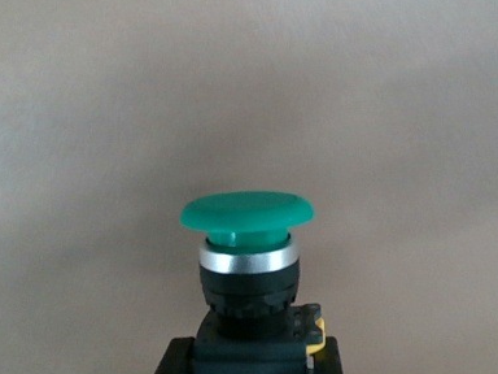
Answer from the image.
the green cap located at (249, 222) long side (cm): 3.6
